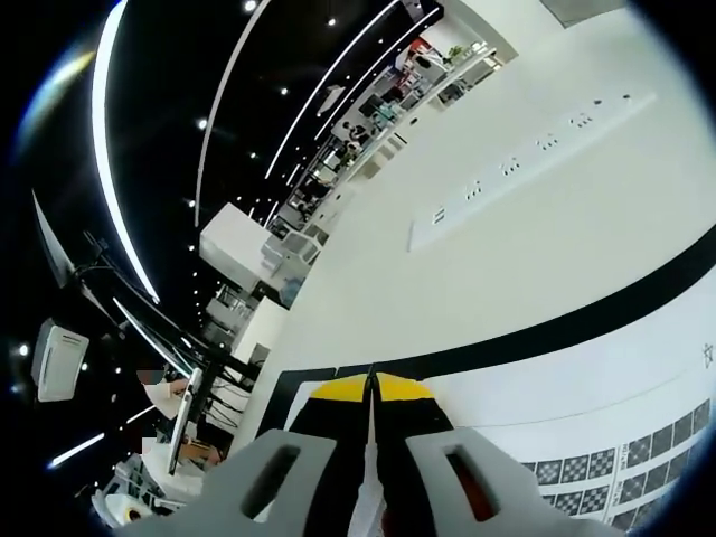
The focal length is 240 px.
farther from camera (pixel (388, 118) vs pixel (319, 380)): pixel (388, 118)
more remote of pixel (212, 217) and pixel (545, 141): pixel (212, 217)
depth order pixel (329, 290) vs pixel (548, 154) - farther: pixel (329, 290)
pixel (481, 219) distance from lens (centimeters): 15.3
